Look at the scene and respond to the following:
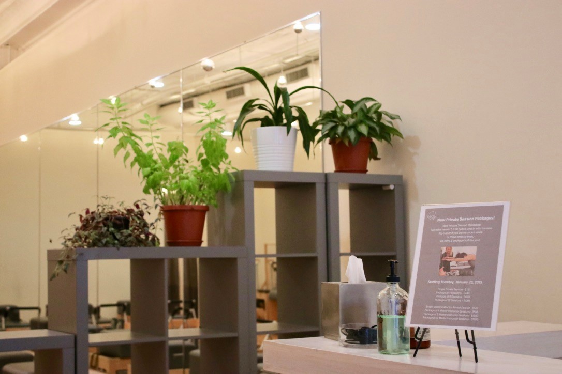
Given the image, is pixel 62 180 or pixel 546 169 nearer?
pixel 546 169

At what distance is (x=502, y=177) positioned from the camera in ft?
11.1

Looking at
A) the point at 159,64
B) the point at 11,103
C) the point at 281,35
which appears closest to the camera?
the point at 281,35

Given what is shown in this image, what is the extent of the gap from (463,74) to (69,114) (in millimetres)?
5323

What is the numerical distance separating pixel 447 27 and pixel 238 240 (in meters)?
1.60

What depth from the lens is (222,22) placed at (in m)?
5.39

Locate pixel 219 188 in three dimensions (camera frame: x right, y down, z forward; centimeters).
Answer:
(-32, 1, 354)

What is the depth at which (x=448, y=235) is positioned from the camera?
1588 millimetres

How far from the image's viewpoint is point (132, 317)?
3592 mm

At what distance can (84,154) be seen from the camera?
7387 mm

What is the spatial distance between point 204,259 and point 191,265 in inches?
68.4

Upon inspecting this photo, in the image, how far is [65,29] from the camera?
315 inches

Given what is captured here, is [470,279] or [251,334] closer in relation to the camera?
[470,279]

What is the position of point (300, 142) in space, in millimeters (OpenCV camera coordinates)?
(129, -298, 4574)

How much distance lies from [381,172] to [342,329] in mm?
2389

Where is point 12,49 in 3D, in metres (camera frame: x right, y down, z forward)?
(-3.63, -1.86, 9.30)

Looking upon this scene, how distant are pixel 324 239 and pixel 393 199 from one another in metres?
0.50

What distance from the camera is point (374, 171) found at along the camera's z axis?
4.15 m

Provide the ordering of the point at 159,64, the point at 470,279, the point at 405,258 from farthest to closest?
the point at 159,64
the point at 405,258
the point at 470,279

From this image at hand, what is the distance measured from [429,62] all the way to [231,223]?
55.5 inches

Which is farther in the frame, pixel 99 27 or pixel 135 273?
pixel 99 27

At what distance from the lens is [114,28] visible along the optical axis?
6.91 m

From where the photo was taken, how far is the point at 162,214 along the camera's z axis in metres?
3.66
